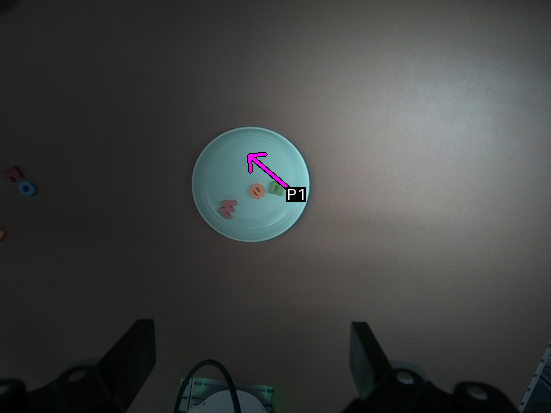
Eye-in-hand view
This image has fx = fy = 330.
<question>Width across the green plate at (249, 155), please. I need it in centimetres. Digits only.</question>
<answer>20</answer>
